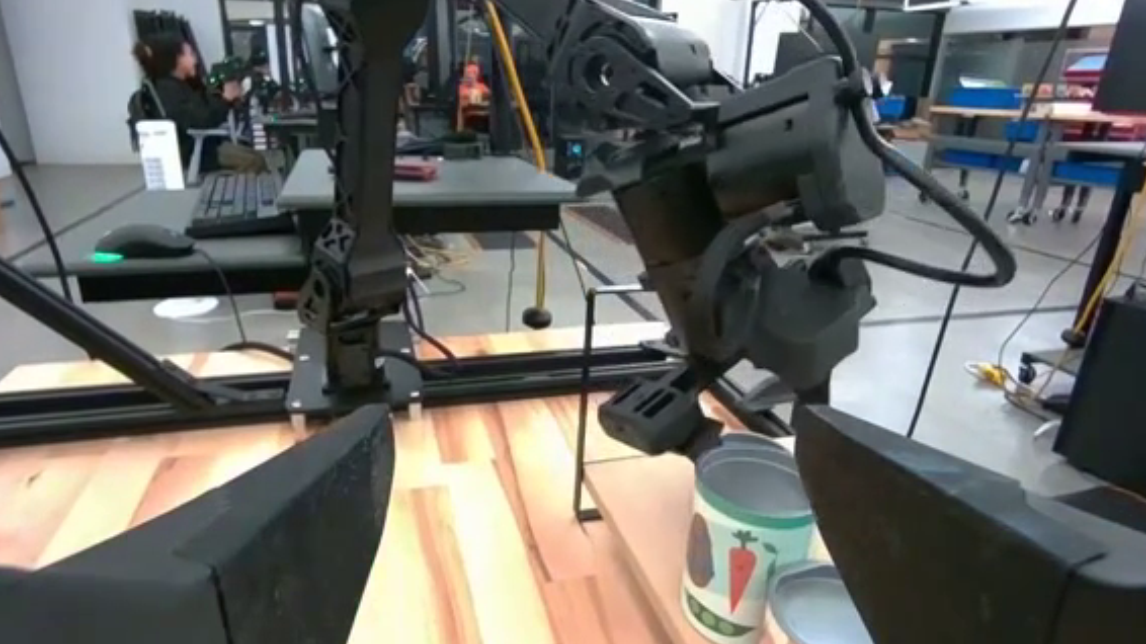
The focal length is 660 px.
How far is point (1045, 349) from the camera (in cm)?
285.1
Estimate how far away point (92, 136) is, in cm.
519.0
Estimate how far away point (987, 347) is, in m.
2.989
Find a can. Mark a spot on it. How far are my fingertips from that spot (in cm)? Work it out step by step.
Where the fingertips would meet: at (608, 427), depth ≈ 10.9 cm
Can: at (754, 515), depth ≈ 30.5 cm
Forward = object depth - fingertip depth = 30.5 - 10.9 = 19.6 cm
Right of the fingertips ≈ 8.7 cm
Down from the fingertips ≈ 7.5 cm
Distance = √(forward² + right² + down²) = √(19.6² + 8.7² + 7.5²) = 22.7 cm
